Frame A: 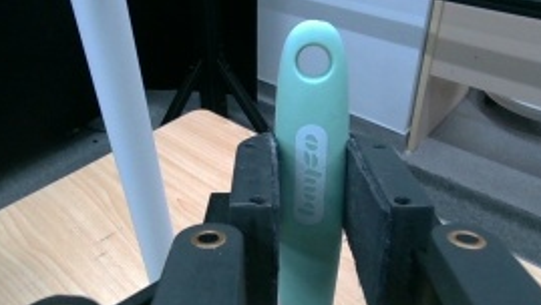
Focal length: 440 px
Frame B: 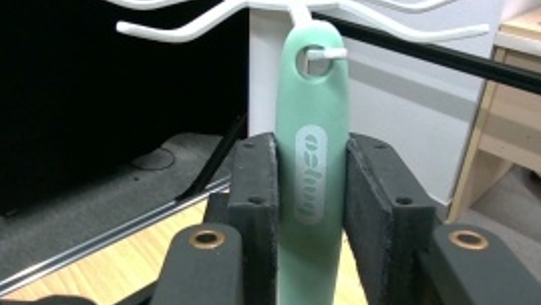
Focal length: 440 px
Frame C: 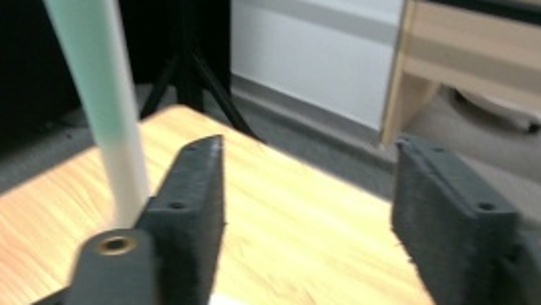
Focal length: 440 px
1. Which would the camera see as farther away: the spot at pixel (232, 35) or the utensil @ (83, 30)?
spot at pixel (232, 35)
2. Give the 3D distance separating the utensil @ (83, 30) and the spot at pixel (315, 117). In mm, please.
1704
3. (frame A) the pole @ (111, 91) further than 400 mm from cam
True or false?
False
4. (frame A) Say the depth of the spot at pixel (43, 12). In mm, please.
1390
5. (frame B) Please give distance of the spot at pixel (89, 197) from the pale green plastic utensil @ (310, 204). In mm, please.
1751
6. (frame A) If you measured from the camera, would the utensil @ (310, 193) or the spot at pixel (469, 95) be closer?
utensil @ (310, 193)
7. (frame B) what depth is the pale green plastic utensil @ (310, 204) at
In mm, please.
107
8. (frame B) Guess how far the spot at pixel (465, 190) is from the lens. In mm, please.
1572
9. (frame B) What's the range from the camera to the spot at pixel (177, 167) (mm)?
1901
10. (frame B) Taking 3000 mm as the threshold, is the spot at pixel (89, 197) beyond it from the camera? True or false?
False
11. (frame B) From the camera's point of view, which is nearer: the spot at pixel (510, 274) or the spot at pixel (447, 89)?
spot at pixel (510, 274)
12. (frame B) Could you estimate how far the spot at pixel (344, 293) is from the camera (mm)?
561
